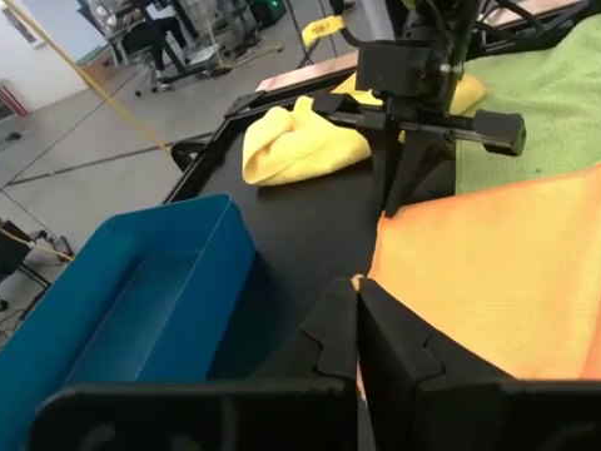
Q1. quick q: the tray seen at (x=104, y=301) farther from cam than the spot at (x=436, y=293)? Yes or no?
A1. yes

